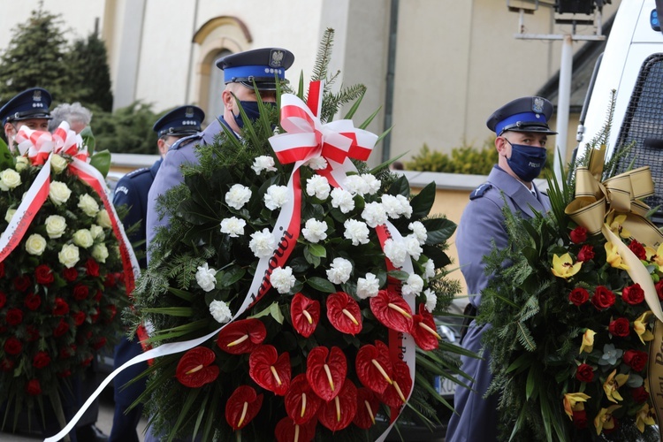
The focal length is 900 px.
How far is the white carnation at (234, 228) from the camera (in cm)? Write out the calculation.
Edge pixels: (220, 225), (245, 225)
Actual size ~ 8.0 cm
Size in pixels = 245 - 220 = 25 px
Distance = focal length * actual size / size in pixels = 900 * 8.0 / 25 = 288.0 cm
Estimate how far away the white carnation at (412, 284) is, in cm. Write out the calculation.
Edge pixels: (402, 286), (423, 286)
Actual size ~ 6.9 cm
Size in pixels = 423 - 402 = 21 px
Distance = focal length * actual size / size in pixels = 900 * 6.9 / 21 = 295.7 cm
